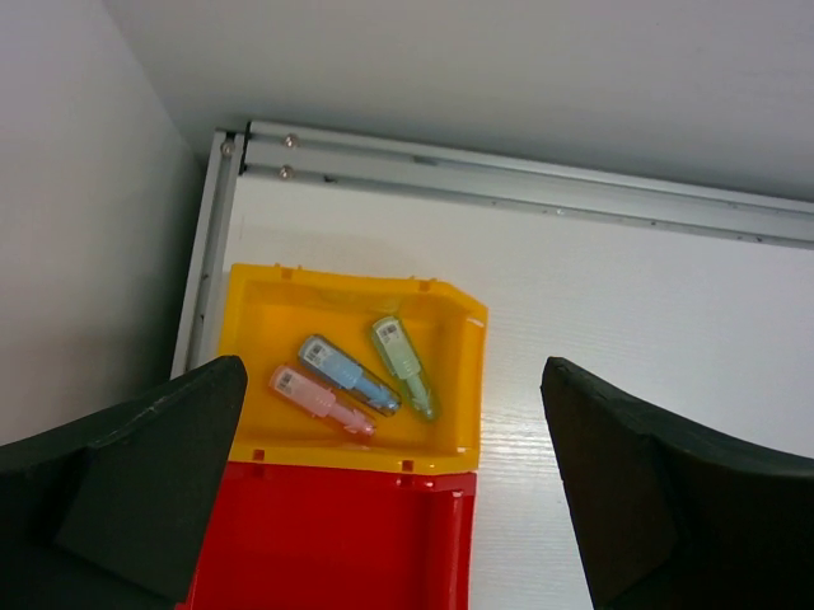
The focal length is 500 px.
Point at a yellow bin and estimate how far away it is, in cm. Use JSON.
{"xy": [277, 305], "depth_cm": 38.1}
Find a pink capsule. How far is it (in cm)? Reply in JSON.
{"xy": [293, 384], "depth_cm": 35.4}
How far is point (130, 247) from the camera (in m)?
0.382
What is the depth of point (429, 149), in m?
0.445
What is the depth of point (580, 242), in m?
0.425
